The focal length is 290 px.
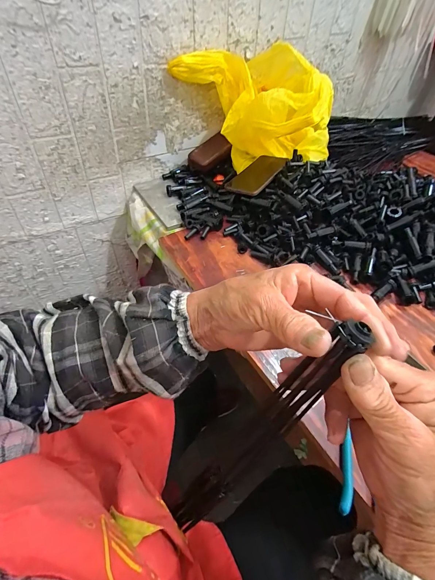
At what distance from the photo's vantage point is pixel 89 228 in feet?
2.369

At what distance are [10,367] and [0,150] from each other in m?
0.495

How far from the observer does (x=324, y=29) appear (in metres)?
0.699

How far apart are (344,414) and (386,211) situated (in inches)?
18.62

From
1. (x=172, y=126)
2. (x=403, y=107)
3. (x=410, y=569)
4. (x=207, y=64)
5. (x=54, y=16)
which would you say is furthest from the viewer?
(x=403, y=107)

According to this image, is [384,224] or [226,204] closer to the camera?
[384,224]

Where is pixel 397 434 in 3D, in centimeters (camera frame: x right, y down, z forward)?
(10.0, 8.0, 15.9)

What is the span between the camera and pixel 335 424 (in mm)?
203

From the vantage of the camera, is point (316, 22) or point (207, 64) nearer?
point (207, 64)

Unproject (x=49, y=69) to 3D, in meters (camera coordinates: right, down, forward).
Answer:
(-0.289, -0.378, 0.493)

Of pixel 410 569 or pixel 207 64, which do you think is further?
pixel 207 64

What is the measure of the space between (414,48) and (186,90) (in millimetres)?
688

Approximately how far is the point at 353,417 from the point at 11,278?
2.573 feet

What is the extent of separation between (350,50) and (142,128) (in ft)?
2.012

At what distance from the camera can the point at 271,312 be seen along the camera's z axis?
0.193m

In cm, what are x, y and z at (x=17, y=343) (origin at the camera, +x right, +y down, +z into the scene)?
(-17.5, 4.6, 25.1)

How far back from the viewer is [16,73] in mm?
476

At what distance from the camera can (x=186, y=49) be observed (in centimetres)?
56.5

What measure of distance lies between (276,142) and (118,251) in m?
0.504

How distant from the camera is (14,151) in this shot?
0.542 metres

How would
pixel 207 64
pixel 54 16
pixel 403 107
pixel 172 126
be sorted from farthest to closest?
pixel 403 107 → pixel 172 126 → pixel 207 64 → pixel 54 16

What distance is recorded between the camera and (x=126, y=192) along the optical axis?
709mm

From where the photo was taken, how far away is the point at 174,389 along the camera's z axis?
26.2cm
